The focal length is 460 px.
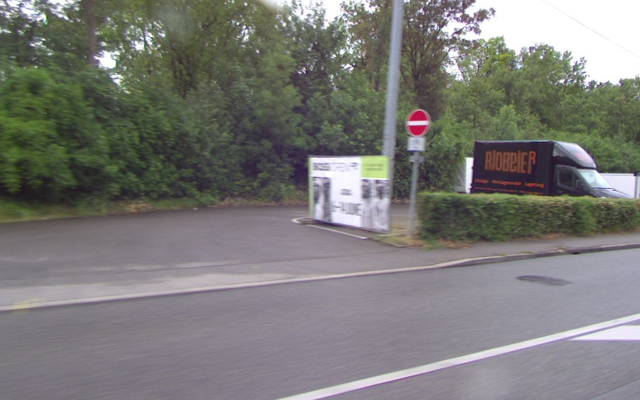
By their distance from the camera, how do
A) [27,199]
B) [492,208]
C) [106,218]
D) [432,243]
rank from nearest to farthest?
[432,243] < [492,208] < [106,218] < [27,199]

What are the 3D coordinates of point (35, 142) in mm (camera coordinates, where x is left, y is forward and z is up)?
(8427, 13501, 1650)

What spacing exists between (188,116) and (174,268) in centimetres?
1353

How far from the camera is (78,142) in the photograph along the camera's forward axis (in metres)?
15.8

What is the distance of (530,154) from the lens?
19148mm

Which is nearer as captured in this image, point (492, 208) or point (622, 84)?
point (492, 208)

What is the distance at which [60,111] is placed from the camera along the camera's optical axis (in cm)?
1445

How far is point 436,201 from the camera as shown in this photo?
1062 cm

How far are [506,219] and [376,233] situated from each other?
3.69m

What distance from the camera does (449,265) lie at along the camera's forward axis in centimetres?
866

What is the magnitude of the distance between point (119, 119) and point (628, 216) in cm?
1818

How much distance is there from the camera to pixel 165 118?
1768 cm

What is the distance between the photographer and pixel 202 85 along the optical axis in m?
20.9

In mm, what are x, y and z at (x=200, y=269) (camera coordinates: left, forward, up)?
(1873, 7194, -1040)

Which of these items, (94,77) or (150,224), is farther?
(94,77)

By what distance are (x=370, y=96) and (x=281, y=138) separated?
5381mm

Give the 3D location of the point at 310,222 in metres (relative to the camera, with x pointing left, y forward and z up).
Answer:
(0.28, 13.22, -0.62)

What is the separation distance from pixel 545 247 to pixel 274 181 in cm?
1397

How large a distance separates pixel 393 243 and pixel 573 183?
36.5 ft

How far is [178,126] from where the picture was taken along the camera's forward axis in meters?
18.6

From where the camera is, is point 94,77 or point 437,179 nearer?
point 94,77

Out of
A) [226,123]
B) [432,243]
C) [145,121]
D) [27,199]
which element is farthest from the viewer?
[226,123]

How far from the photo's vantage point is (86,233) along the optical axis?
33.8 ft
